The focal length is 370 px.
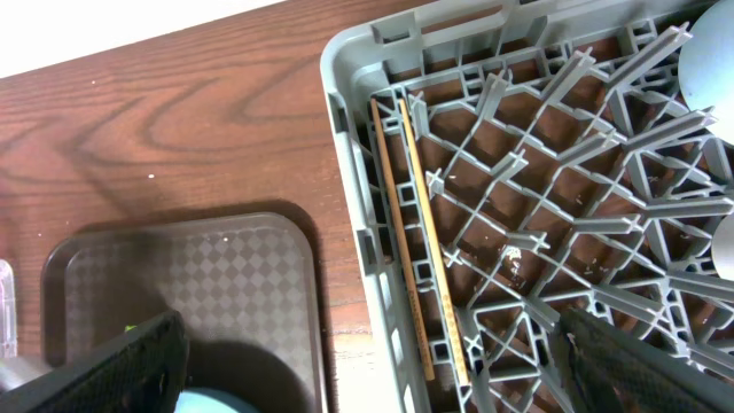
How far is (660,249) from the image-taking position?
276 mm

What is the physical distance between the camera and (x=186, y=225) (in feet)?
1.22

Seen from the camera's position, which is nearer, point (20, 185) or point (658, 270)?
point (658, 270)

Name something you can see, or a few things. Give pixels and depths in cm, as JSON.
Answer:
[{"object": "chopsticks", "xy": [432, 239], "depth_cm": 30.4}]

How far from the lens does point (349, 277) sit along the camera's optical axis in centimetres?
34.0

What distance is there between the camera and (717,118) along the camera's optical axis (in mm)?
237

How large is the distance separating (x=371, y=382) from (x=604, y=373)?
287 millimetres

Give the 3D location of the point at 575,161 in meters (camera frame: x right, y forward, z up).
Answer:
(0.163, 0.285, 0.034)

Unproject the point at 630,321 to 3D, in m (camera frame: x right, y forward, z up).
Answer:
(0.205, 0.283, -0.090)

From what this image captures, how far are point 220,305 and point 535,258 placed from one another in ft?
0.95

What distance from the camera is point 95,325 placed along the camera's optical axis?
387mm

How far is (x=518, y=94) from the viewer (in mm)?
313

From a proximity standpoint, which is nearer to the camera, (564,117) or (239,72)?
(564,117)

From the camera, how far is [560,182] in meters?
0.30

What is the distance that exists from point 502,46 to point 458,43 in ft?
0.17

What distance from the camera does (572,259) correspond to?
298 mm

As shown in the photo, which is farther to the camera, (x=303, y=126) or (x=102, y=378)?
(x=303, y=126)

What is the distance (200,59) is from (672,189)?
441 mm
